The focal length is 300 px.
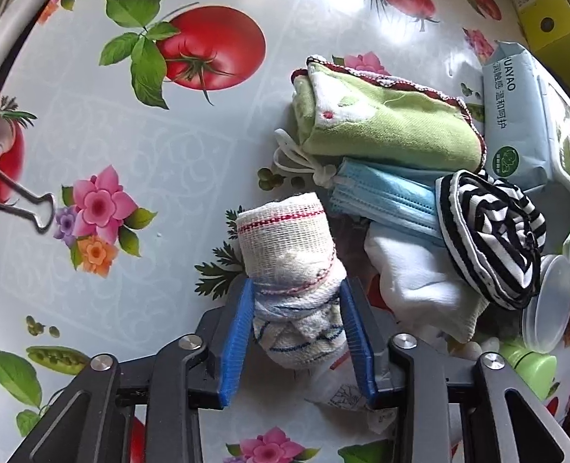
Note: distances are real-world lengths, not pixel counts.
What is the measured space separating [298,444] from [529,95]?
0.294 meters

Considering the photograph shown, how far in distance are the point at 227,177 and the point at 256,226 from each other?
0.149 ft

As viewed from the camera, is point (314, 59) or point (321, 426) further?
point (321, 426)

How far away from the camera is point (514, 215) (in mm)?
124

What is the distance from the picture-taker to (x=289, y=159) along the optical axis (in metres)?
0.162

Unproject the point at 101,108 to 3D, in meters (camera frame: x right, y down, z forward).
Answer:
(-0.105, -0.067, 0.139)

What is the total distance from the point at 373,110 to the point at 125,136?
12.9 centimetres

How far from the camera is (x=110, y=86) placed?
0.140m

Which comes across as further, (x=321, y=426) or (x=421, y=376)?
(x=321, y=426)

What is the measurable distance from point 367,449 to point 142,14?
33.4 centimetres

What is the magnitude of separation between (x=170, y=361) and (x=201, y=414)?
104 mm

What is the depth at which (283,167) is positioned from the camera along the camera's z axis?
0.504ft

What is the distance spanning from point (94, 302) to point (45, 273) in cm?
3.5

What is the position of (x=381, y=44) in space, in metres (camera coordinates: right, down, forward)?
(0.071, -0.136, 0.182)

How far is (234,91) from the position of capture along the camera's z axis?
0.516 ft

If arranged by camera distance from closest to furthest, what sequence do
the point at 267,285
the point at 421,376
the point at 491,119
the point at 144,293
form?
the point at 421,376
the point at 267,285
the point at 144,293
the point at 491,119

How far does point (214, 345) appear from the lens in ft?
0.268

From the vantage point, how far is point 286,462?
15.6 centimetres

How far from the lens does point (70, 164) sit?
0.442ft

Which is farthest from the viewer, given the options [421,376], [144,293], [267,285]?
[144,293]

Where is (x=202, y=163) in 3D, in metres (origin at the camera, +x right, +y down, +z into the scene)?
(-0.044, -0.035, 0.153)

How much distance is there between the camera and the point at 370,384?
69mm

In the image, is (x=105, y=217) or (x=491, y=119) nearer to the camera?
(x=105, y=217)
